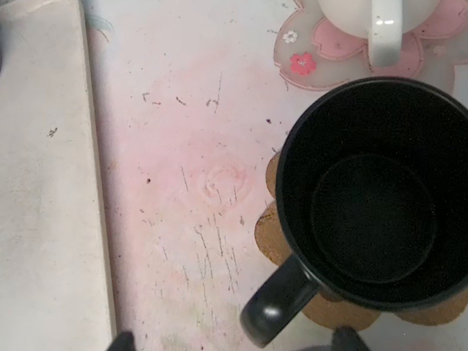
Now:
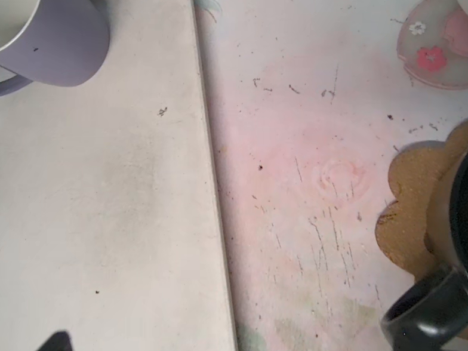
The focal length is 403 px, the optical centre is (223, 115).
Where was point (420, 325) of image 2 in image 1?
[266, 310]
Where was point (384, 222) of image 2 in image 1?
[263, 222]
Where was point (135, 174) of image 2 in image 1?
[22, 199]
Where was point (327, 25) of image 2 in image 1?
[211, 39]
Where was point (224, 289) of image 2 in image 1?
[109, 310]
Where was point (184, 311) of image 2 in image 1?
[68, 341]
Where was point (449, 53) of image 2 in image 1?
[317, 57]
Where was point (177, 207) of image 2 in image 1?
[64, 229]
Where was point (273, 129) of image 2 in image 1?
[161, 141]
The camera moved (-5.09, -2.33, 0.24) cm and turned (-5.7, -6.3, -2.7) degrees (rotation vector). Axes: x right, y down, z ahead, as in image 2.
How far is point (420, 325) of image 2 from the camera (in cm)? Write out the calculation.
In image 1: (266, 310)
Lens distortion: small, but non-square pixels can throw off triangulation
Depth by eye ≈ 16.7 cm
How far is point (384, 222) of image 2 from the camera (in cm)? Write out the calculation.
In image 1: (263, 222)
Lens distortion: small, but non-square pixels can throw off triangulation
Depth by eye ≈ 25.8 cm
